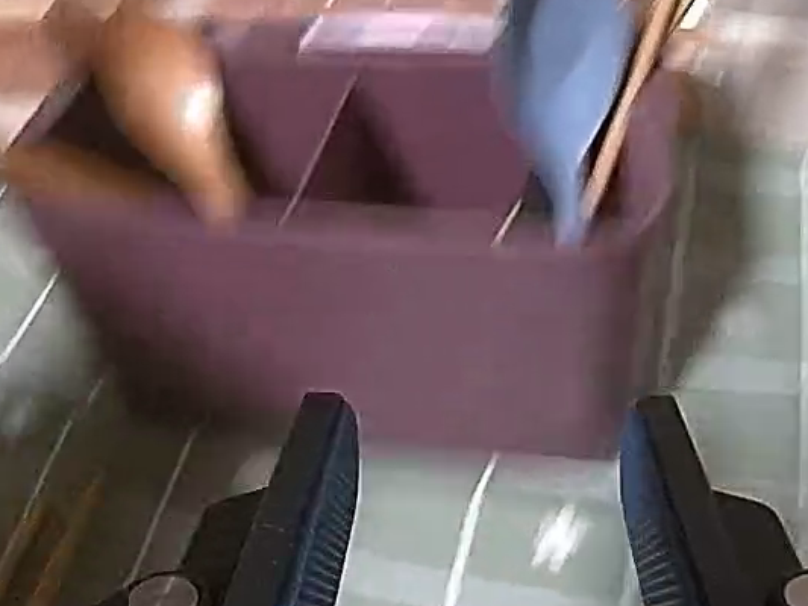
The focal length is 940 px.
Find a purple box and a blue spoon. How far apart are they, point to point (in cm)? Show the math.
Purple box: at (370, 274), depth ≈ 23.3 cm
Blue spoon: at (564, 43), depth ≈ 24.8 cm
Difference in the image plane ≈ 7.8 cm
Depth difference = 24.8 − 23.3 = 1.5 cm
Straight-line distance = √(difference in the image plane² + depth difference²) = √(7.8² + 1.5²) = 7.9 cm
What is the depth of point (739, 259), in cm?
34.6
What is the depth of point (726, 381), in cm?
30.4
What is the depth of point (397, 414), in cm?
27.4
